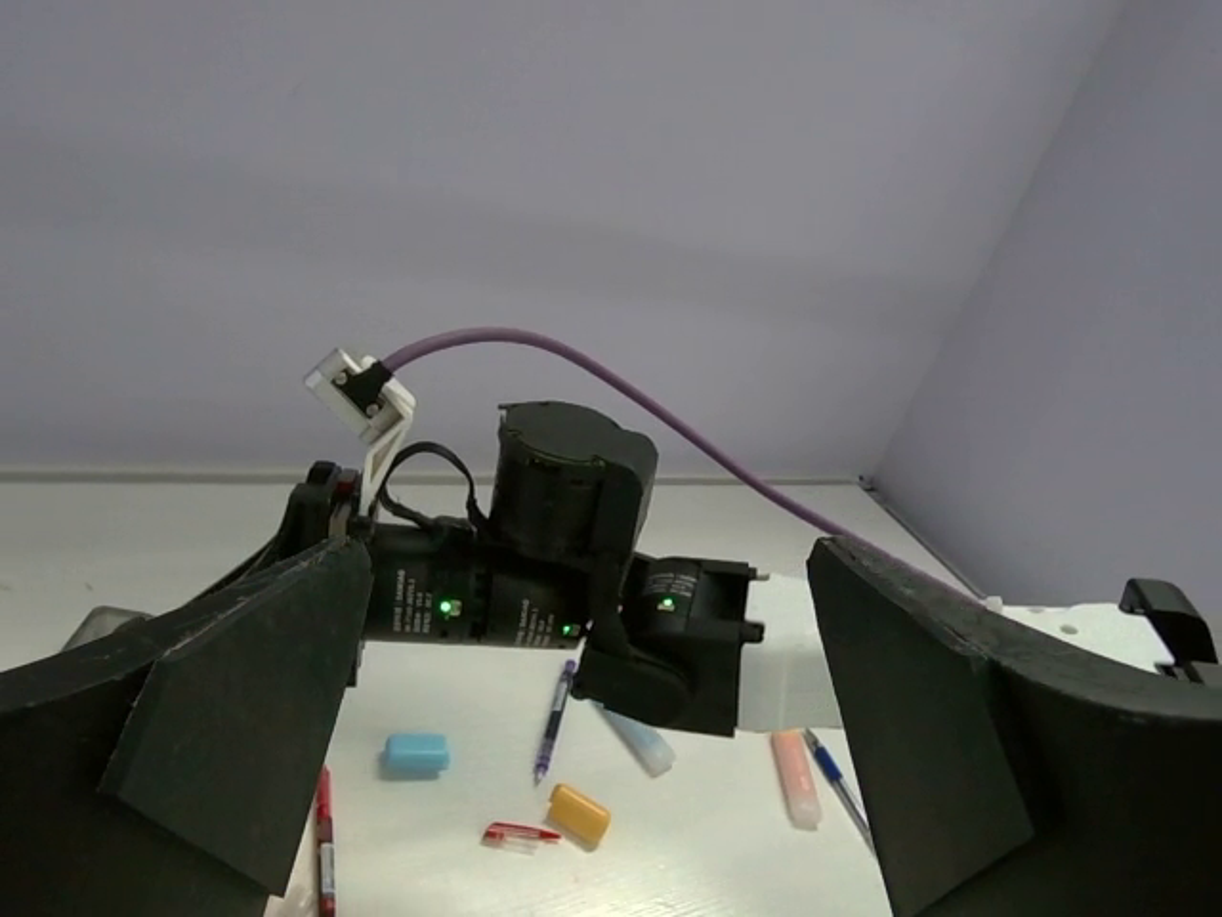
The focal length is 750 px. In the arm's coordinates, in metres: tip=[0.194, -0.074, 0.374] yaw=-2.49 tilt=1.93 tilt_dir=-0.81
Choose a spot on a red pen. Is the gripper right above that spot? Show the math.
Red pen: at (325, 831)
Spot straight below the gripper: below the image
Gap right in the image ≈ -0.079 m
Gap up in the image ≈ 0.163 m
Image right, in the arm's axes = (cos(yaw), sin(yaw)) = (cos(-2.49), sin(-2.49)) = (-0.795, -0.606)
Image up, in the arm's axes = (-sin(yaw), cos(yaw)) = (0.606, -0.795)
Move = gap right × image right + gap up × image up = -0.079 × (-0.795, -0.606) + 0.163 × (0.606, -0.795) = (0.162, -0.082) m
New position = tip + move = (0.194, -0.074) + (0.162, -0.082) = (0.356, -0.156) m
Distance to move = √(0.162² + (-0.082)²) = 0.182 m
Lined up (within 0.02 m)? 0.182 ≥ 0.02, so no
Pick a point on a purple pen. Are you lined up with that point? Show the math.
Purple pen: at (541, 768)
Spot straight below the gripper: below the image
Gap right in the image ≈ 0.049 m
Gap up in the image ≈ 0.238 m
Image right, in the arm's axes = (cos(yaw), sin(yaw)) = (cos(-2.49), sin(-2.49)) = (-0.795, -0.606)
Image up, in the arm's axes = (-sin(yaw), cos(yaw)) = (0.606, -0.795)
Move = gap right × image right + gap up × image up = 0.049 × (-0.795, -0.606) + 0.238 × (0.606, -0.795) = (0.105, -0.219) m
New position = tip + move = (0.194, -0.074) + (0.105, -0.219) = (0.299, -0.293) m
Distance to move = √(0.105² + (-0.219)²) = 0.243 m
Lined up (within 0.02 m)? 0.243 ≥ 0.02, so no
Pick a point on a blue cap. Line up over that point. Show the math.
Blue cap: at (413, 753)
Spot straight below the gripper: below the image
Gap right in the image ≈ -0.040 m
Gap up in the image ≈ 0.220 m
Image right, in the arm's axes = (cos(yaw), sin(yaw)) = (cos(-2.49), sin(-2.49)) = (-0.795, -0.606)
Image up, in the arm's axes = (-sin(yaw), cos(yaw)) = (0.606, -0.795)
Move = gap right × image right + gap up × image up = -0.040 × (-0.795, -0.606) + 0.220 × (0.606, -0.795) = (0.165, -0.151) m
New position = tip + move = (0.194, -0.074) + (0.165, -0.151) = (0.359, -0.225) m
Distance to move = √(0.165² + (-0.151)²) = 0.224 m
Lined up before moving (within 0.02 m)? 0.224 ≥ 0.02, so no
